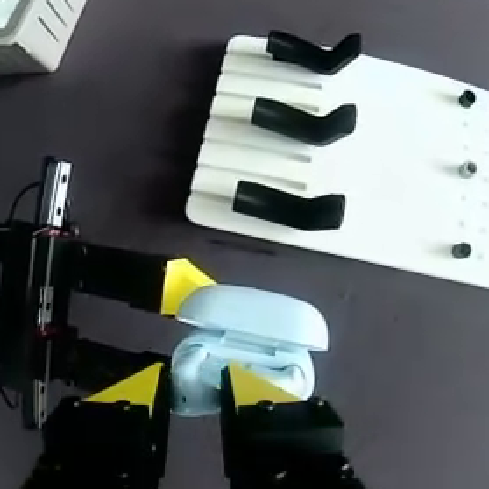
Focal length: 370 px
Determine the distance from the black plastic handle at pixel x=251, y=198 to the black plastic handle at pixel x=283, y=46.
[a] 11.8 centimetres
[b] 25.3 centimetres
[a]

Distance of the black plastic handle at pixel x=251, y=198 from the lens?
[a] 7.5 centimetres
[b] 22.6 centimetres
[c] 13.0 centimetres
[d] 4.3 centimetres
[b]

